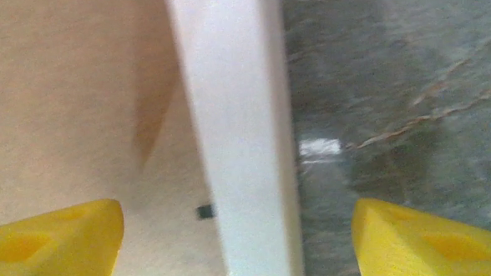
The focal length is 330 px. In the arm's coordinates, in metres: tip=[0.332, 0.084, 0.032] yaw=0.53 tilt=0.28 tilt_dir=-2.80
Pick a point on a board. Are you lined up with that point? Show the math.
Board: pixel (55, 43)
Going straight down, the gripper lands at: (247, 181)
Gap right in the picture ≈ -0.061 m
Gap up in the picture ≈ 0.043 m
Picture right, in the arm's axes = (cos(yaw), sin(yaw)) = (cos(0.53), sin(0.53)) = (0.863, 0.506)
Picture up, in the arm's axes = (-sin(yaw), cos(yaw)) = (-0.506, 0.863)
Move = gap right * picture right + gap up * picture up = -0.061 * (0.863, 0.506) + 0.043 * (-0.506, 0.863) = (-0.074, 0.006) m
Goal = tip + move = (0.332, 0.084) + (-0.074, 0.006) = (0.258, 0.090) m
Distance to move = sqrt((-0.074)^2 + 0.006^2) = 0.074 m
Lined up (within 0.02 m)? 0.074 >= 0.02, so no
